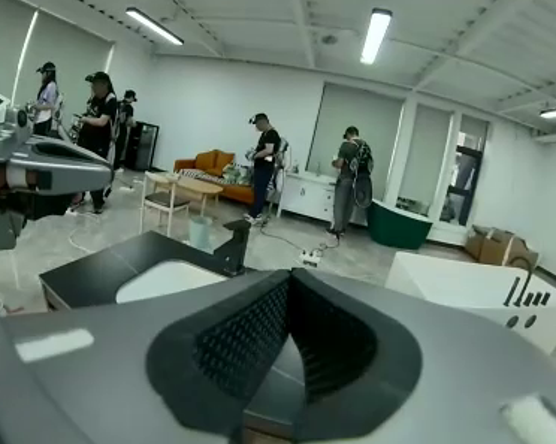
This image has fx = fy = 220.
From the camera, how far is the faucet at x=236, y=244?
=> Close to 0.73m.
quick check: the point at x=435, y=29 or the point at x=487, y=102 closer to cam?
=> The point at x=435, y=29 is closer.
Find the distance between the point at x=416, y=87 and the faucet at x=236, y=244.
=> About 3.99m, straight-line.
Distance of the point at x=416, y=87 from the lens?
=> The camera is 2.93m from the point at x=416, y=87.
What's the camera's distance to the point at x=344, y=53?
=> The depth is 2.81m.
